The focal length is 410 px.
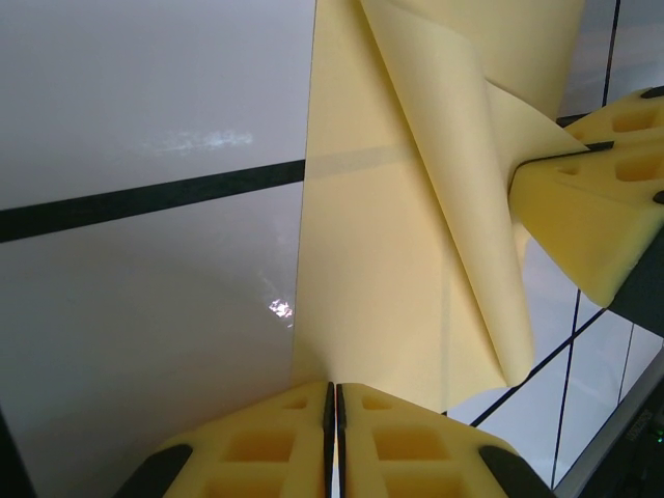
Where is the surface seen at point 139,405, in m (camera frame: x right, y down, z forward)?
(-0.032, 0.025, 0.067)

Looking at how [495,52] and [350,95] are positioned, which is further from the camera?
[495,52]

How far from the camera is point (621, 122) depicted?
0.111 meters

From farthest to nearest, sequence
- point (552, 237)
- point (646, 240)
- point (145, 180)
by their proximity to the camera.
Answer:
point (552, 237)
point (646, 240)
point (145, 180)

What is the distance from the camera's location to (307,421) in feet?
0.235

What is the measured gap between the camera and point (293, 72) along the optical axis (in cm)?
7.2

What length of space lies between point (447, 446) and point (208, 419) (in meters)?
0.043

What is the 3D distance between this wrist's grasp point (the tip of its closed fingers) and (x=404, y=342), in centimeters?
2.6

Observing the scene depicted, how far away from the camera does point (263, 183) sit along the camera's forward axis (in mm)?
73

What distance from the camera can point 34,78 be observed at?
0.050 metres

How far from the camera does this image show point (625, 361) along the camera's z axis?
26.9 centimetres

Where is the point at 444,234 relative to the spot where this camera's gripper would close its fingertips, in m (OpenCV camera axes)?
(0.029, -0.039, 0.016)

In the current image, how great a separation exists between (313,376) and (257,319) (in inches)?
0.86

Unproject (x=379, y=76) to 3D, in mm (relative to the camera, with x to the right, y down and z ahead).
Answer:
(10, -36, 83)

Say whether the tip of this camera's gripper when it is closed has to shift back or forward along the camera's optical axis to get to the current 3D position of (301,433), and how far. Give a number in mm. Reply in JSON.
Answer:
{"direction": "back", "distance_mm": 26}

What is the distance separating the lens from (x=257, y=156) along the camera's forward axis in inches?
2.79

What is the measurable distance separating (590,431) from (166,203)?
293mm

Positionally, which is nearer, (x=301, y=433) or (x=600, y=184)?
(x=301, y=433)

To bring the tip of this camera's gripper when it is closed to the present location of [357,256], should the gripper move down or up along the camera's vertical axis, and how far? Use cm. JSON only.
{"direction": "up", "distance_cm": 3.3}

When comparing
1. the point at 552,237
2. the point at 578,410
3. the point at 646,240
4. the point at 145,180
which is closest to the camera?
the point at 145,180

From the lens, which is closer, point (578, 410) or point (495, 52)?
point (495, 52)

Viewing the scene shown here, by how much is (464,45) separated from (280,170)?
4.2 centimetres

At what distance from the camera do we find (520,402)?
0.557 ft

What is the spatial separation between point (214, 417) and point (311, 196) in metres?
0.046

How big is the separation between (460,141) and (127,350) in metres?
0.074

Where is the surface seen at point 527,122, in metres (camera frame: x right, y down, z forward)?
(0.053, -0.034, 0.109)

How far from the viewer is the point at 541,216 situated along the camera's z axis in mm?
111
